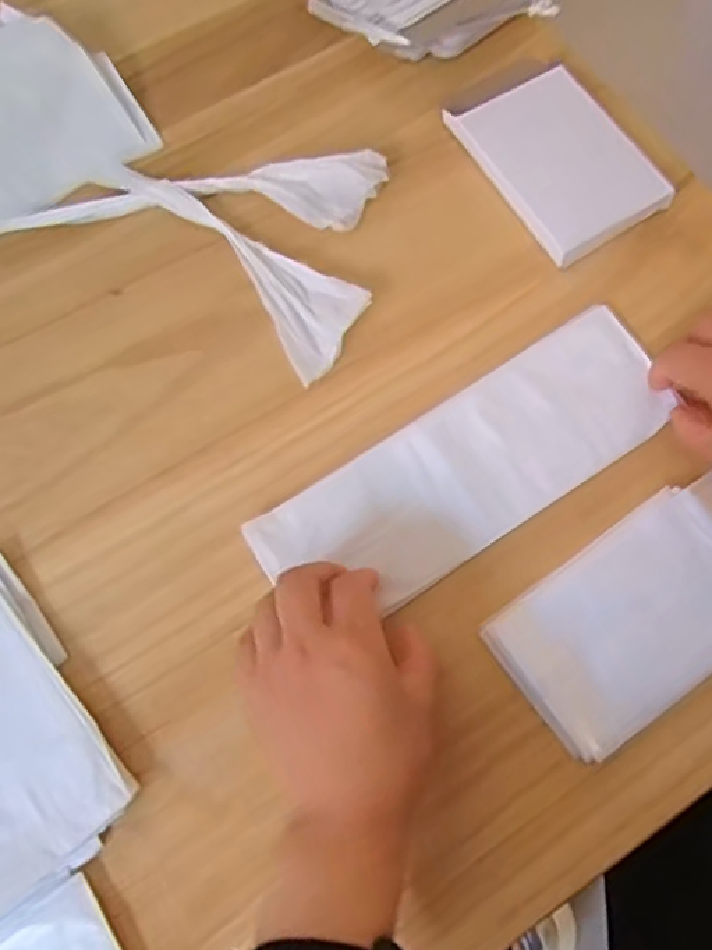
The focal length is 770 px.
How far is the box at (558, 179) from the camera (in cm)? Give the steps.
Edges: (503, 91), (617, 235)
Physical size ≈ 11.8 cm
Apparent size = √((617 − 503)² + (235 − 91)²) = 184 px
Distance from the camera = focal length × physical size ÷ apparent size = 770 × 11.8 ÷ 184 = 49.4 cm
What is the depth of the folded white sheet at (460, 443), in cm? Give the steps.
Edges: (270, 581), (642, 349)
Physical size ≈ 24.9 cm
Apparent size = √((642 − 270)² + (581 − 349)²) = 438 px
Distance from the camera = focal length × physical size ÷ apparent size = 770 × 24.9 ÷ 438 = 43.8 cm
